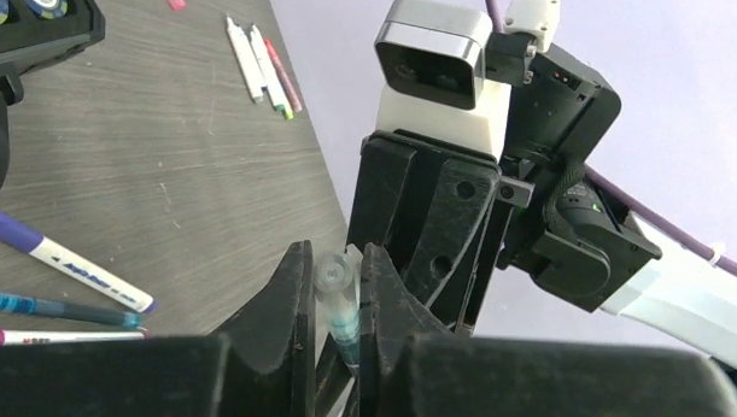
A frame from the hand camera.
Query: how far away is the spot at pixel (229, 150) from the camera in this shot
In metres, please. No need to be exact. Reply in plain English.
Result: In camera coordinates, the spot at pixel (229, 150) has a depth of 0.52 metres.
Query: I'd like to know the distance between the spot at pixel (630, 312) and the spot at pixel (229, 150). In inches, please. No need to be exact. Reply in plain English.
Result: Between the spot at pixel (630, 312) and the spot at pixel (229, 150), the distance is 15 inches.
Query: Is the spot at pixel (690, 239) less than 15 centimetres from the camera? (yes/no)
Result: no
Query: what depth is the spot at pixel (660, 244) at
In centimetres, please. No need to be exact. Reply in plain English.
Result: The spot at pixel (660, 244) sits 33 centimetres from the camera.
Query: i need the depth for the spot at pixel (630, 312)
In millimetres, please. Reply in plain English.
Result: From the viewpoint of this photo, the spot at pixel (630, 312) is 339 millimetres away.
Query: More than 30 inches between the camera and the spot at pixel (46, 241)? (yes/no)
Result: no
